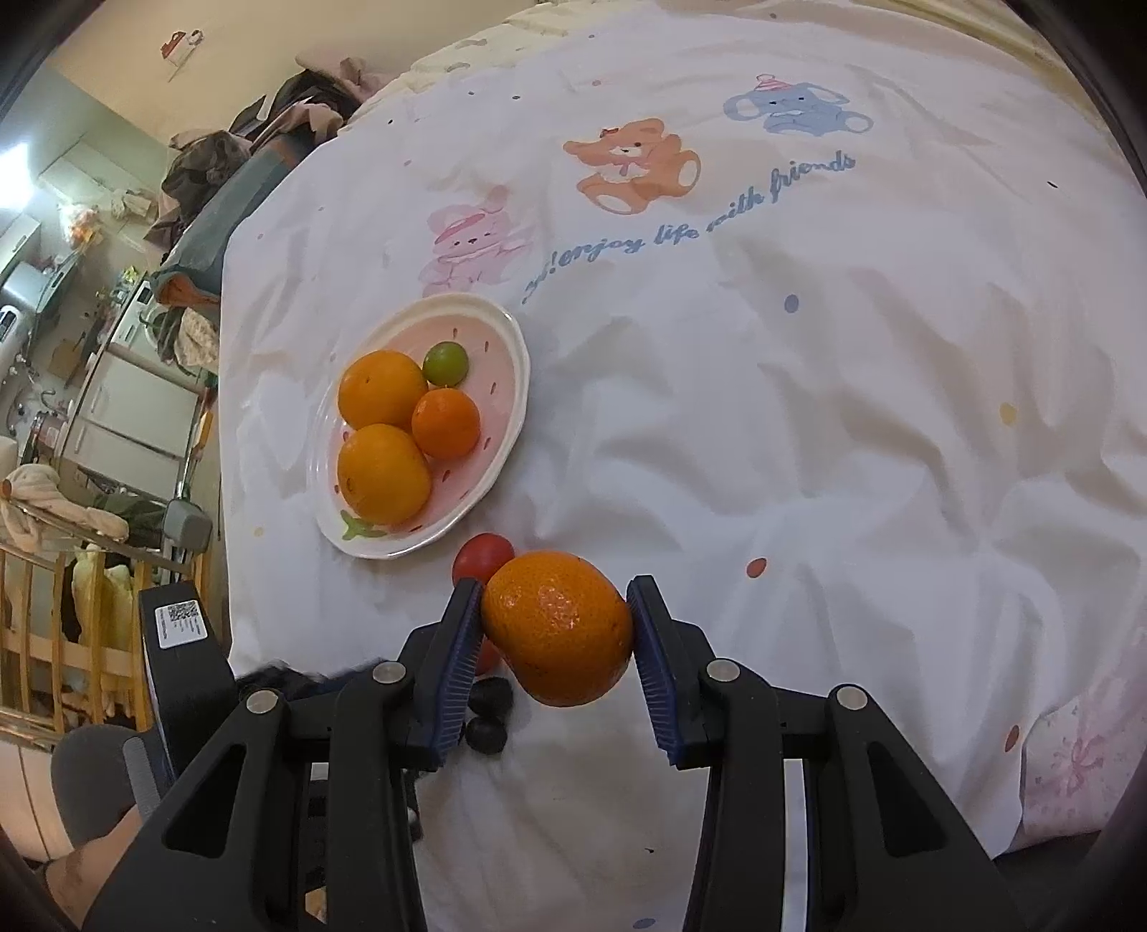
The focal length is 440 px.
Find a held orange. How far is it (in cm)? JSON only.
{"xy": [558, 628], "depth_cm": 9.6}
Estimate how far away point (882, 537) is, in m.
0.15
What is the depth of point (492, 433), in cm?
27.1
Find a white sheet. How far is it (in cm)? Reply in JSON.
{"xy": [825, 467], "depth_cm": 17.3}
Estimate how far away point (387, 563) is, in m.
0.27
